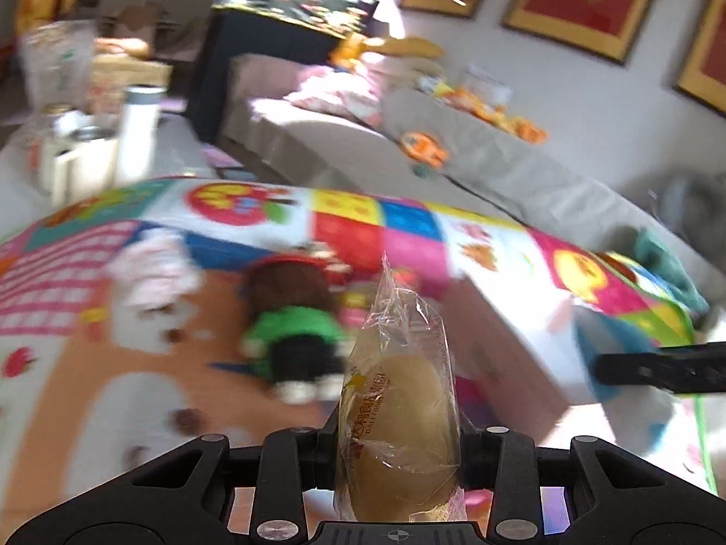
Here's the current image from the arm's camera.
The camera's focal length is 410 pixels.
(1) What does the small laughing figurine seen at (297, 343) measure across? Tell me briefly.
Solution: Around 6.6 cm across.
(2) The white bottle and the small laughing figurine seen at (297, 343): which of them is farther from the lens? Answer in a sentence.
Solution: It would be the white bottle.
